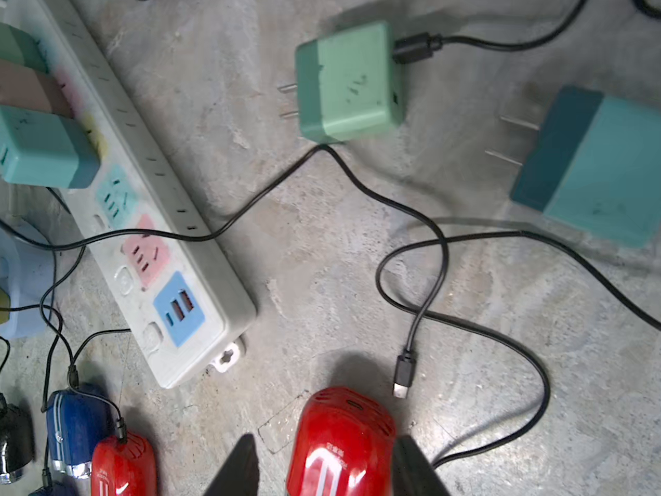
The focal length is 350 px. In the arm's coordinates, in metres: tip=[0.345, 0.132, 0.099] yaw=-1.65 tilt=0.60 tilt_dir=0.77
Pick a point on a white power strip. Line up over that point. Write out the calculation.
White power strip: at (180, 295)
Going straight down, the gripper lands at: (405, 349)
Error right in the image ≈ -0.131 m
Error up in the image ≈ 0.019 m
Image right, in the arm's axes = (cos(yaw), sin(yaw)) = (cos(-1.65), sin(-1.65)) = (-0.079, -0.997)
Image up, in the arm's axes = (-sin(yaw), cos(yaw)) = (0.997, -0.079)
Move = error right × image right + error up × image up = -0.131 × (-0.079, -0.997) + 0.019 × (0.997, -0.079) = (0.029, 0.129) m
Target = tip + move = (0.345, 0.132) + (0.029, 0.129) = (0.374, 0.261) m
Distance to move = √(0.029² + 0.129²) = 0.132 m
Already lined up (within 0.02 m)? 0.132 ≥ 0.02, so no
